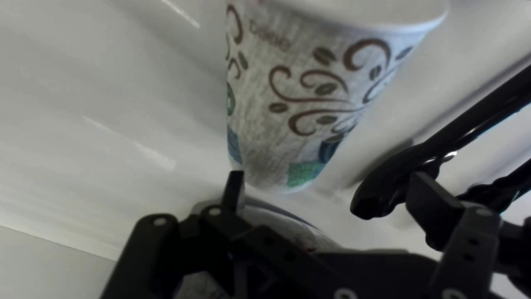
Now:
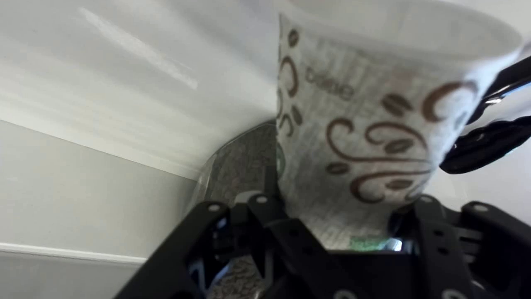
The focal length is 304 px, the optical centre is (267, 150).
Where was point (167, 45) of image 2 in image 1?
[96, 119]
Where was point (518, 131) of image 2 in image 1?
[499, 194]
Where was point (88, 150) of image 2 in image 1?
[35, 240]
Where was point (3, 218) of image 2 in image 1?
out of view
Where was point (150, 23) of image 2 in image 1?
[75, 98]
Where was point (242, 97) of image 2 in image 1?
[185, 171]
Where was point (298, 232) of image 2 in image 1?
on the gripper
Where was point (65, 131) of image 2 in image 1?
[10, 219]
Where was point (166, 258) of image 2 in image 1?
on the gripper
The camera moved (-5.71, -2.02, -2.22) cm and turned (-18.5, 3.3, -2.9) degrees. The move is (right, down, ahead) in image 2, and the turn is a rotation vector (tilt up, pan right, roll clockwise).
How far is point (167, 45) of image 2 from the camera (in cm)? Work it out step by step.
Match in image 1: (96, 119)
Lens distortion: small
Without the rotation = (96, 119) rotated by (18.5, -3.3, 2.9) degrees = (58, -2)
Disparity in x = 58 - 167 = -109 px
Pixels from centre = 58 - 267 = -209 px
Depth = (focal length × move right - pixels from centre × move ahead) / disparity = (304 × (-5.71) - (-209) × (-2.22)) / (-109) = (-1735.84 - 463.98) / (-109) = -2199.82 / (-109) = 20.2 cm
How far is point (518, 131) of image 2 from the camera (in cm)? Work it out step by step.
Match in image 1: (499, 194)
Lens distortion: small
Without the rotation = (499, 194) rotated by (18.5, -3.3, 2.9) degrees = (472, 106)
Disparity in x = 472 - 518 = -46 px
Pixels from centre = 472 - 267 = 205 px
Depth = (focal length × move right - pixels from centre × move ahead) / disparity = (304 × (-5.71) - 205 × (-2.22)) / (-46) = (-1735.84 - (-455.1)) / (-46) = -1280.74 / (-46) = 27.8 cm
